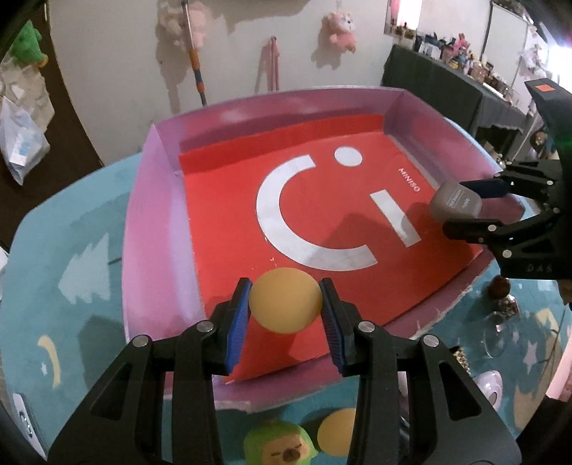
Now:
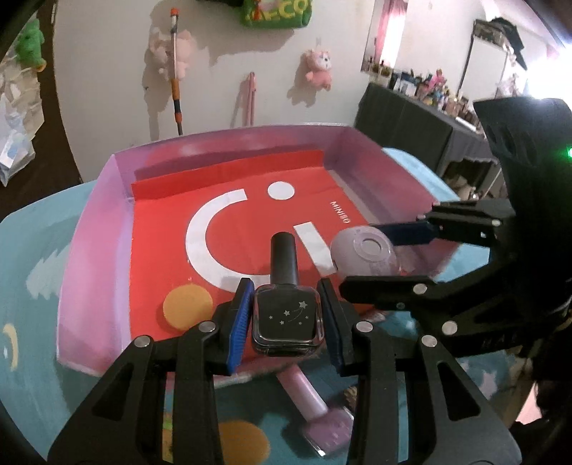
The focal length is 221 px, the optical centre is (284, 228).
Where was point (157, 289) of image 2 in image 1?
[234, 276]
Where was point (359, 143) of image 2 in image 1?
[418, 109]
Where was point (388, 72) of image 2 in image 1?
[411, 34]
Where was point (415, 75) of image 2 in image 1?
[439, 38]
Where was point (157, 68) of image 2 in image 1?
[172, 41]
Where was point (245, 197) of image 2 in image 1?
[313, 164]
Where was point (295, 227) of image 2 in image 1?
[371, 196]
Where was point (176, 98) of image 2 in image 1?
[196, 67]
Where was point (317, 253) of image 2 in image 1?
[398, 223]
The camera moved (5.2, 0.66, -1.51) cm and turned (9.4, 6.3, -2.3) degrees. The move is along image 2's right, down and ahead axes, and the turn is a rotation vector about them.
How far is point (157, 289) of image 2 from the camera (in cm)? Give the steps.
In image 1: (234, 276)
Lens distortion: too large to triangulate
Depth ≈ 16.2 cm
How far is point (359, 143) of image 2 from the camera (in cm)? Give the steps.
In image 1: (418, 109)
Lens distortion: too large to triangulate
Depth ≈ 27.2 cm
